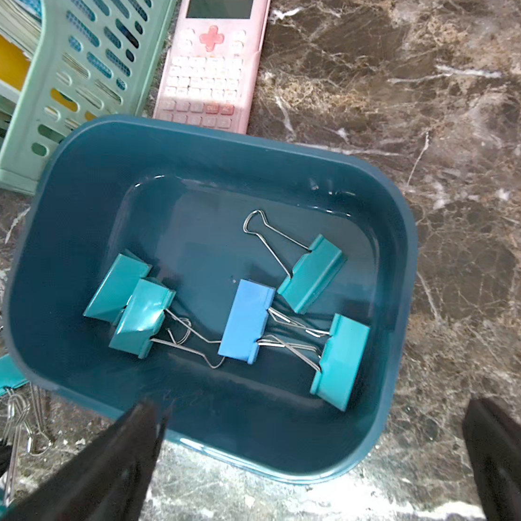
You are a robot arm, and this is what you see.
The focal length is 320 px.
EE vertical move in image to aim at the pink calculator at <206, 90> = up
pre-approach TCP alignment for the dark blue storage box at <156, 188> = 5 inches left, 0 inches up
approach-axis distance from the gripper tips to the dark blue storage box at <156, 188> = 8 inches
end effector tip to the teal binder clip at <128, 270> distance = 8 inches
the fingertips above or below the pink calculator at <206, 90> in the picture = below
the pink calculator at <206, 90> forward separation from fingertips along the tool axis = 9 inches
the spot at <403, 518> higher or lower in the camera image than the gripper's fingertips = lower
